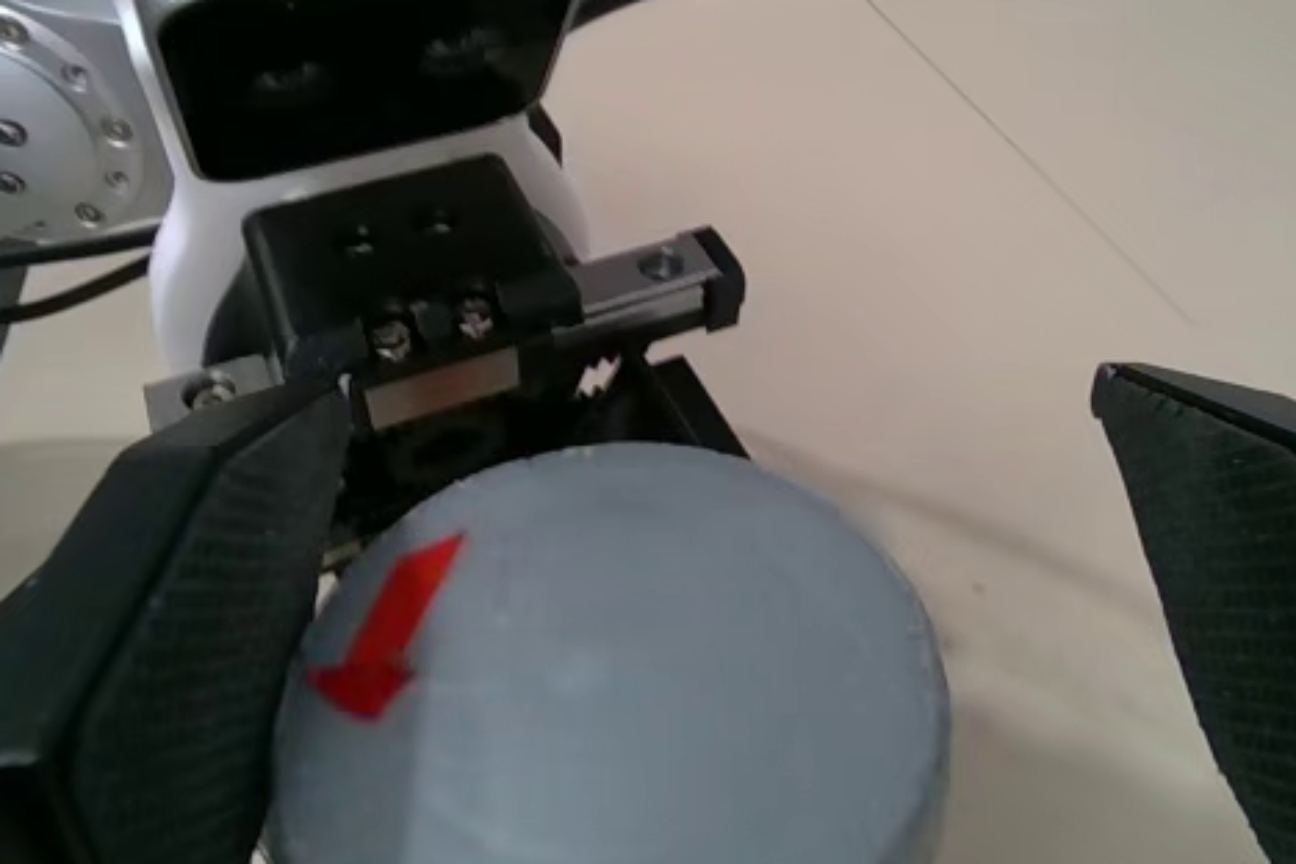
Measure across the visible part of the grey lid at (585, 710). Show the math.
True span ≈ 4.8 cm
Opposite edges: (283, 710), (945, 710)
Span in pixels = 945 - 283 = 662 px
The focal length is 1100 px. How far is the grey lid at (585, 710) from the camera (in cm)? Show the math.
Depth = focal length * true span / span in pixels = 1100 * 4.8 / 662 = 8.0 cm
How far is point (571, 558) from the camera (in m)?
0.088
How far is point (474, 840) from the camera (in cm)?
7.0
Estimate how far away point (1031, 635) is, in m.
0.276
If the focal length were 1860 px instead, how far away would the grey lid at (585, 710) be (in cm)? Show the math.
Depth = focal length * true span / span in pixels = 1860 * 4.8 / 662 = 13.5 cm
